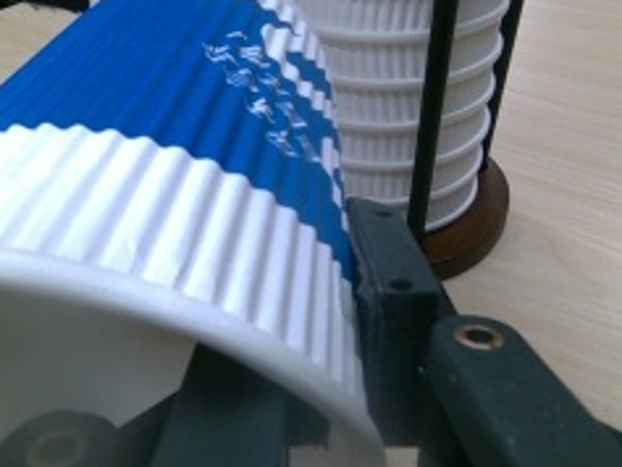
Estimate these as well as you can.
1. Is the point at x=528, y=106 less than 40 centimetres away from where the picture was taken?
yes
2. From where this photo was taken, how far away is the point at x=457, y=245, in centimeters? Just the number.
21.3
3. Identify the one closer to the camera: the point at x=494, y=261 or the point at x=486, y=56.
point at x=486, y=56
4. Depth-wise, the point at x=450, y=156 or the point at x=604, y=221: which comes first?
point at x=450, y=156
